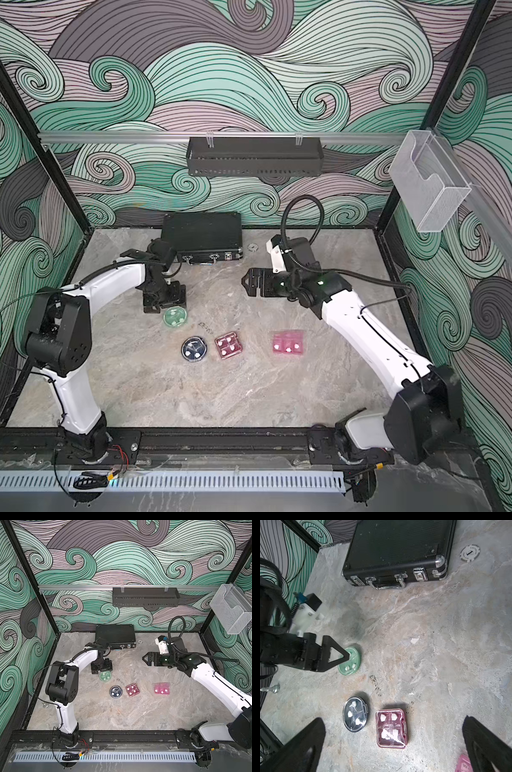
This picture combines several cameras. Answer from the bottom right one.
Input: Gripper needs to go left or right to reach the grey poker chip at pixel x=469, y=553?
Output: right
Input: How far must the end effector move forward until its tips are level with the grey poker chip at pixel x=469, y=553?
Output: 322 millimetres
